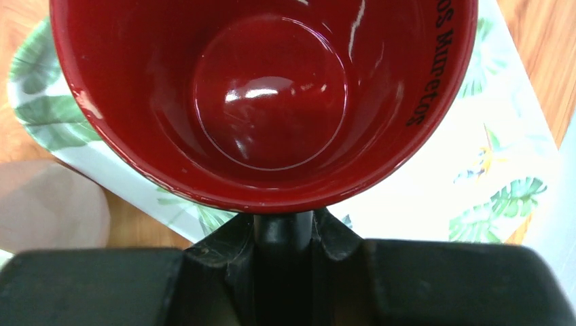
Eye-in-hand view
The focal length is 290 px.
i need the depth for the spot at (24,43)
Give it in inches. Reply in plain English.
6.1 in.
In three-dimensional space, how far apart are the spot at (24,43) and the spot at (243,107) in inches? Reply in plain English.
I get 4.9 in.
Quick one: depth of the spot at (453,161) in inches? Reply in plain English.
Estimated at 11.7 in.
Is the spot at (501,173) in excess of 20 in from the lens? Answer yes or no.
no
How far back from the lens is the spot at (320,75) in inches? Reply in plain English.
It's roughly 5.8 in from the lens.
